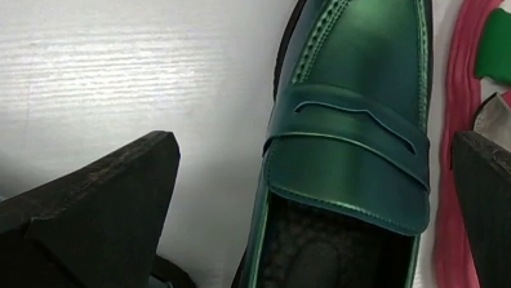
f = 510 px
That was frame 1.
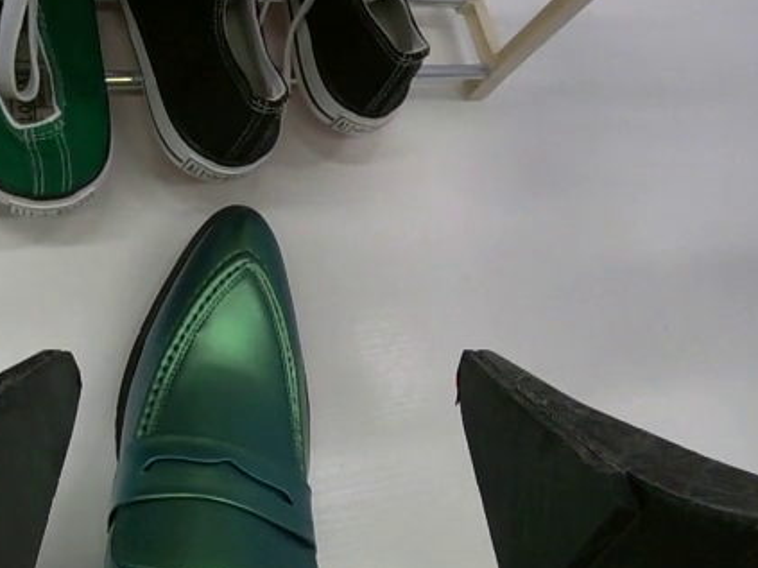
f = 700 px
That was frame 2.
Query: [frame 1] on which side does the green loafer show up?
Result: Right.
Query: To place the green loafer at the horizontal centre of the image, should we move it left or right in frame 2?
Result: Right.
